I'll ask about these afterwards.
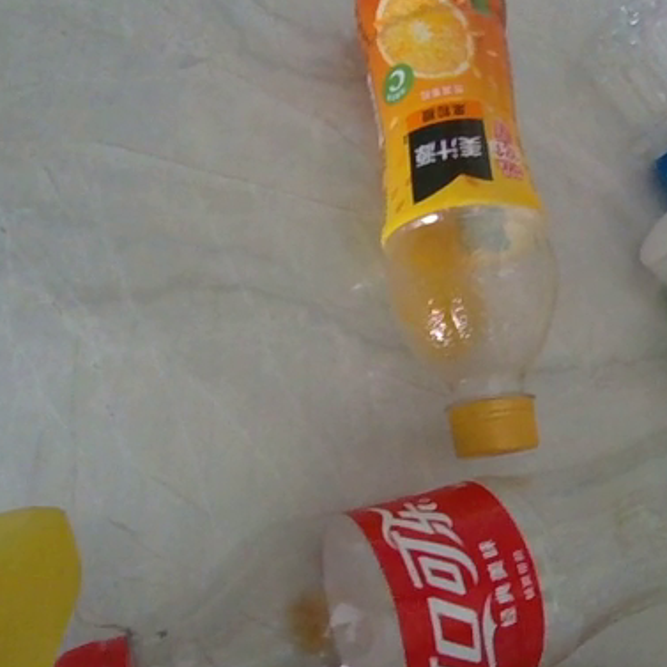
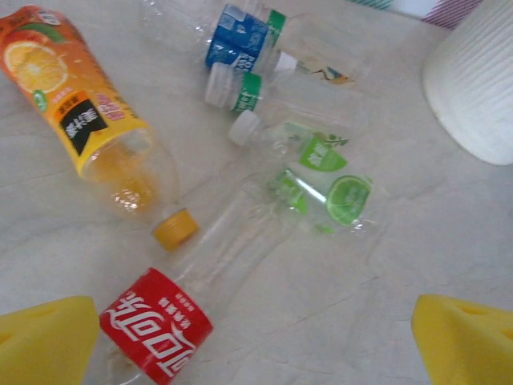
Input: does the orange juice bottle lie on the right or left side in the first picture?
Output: right
